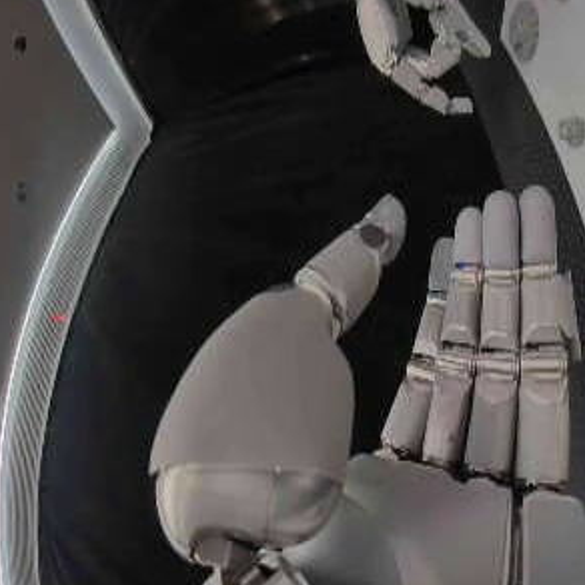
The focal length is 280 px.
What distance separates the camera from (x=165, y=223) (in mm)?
1237

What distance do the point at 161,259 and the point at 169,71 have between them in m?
0.99

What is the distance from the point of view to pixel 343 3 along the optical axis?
1.04 metres

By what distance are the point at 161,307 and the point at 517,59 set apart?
1.17m

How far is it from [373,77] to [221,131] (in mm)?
823

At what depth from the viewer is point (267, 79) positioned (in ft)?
4.71

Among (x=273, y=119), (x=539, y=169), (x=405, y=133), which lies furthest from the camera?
(x=273, y=119)

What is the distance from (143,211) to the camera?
1.37 m

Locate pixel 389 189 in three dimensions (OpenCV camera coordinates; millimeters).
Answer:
(313, -280, 848)

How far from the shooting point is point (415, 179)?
0.83 meters

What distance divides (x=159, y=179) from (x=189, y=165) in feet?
0.72

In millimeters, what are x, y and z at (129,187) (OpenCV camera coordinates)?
(-1031, -503, 1545)

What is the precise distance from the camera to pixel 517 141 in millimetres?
282

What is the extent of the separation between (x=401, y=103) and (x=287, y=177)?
1.840ft

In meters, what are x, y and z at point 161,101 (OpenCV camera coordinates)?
(-0.910, -0.972, 1.582)

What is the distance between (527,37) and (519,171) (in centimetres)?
15.9

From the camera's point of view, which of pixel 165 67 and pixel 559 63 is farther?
pixel 165 67

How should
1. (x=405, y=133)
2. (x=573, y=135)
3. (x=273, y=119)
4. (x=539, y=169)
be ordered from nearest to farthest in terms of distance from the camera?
(x=573, y=135), (x=539, y=169), (x=405, y=133), (x=273, y=119)

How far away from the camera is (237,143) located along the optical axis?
128.9 cm

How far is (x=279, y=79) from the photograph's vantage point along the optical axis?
56.04 inches

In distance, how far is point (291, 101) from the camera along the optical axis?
1.29 meters

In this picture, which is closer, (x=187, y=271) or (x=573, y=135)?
(x=573, y=135)
